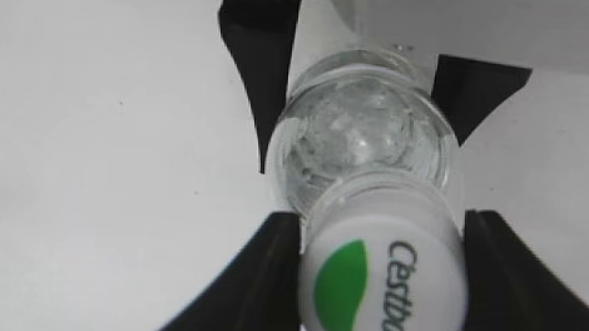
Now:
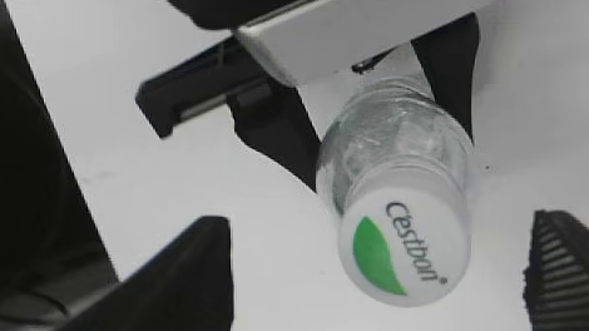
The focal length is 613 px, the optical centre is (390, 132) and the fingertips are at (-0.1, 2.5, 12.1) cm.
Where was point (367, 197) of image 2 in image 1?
[374, 218]
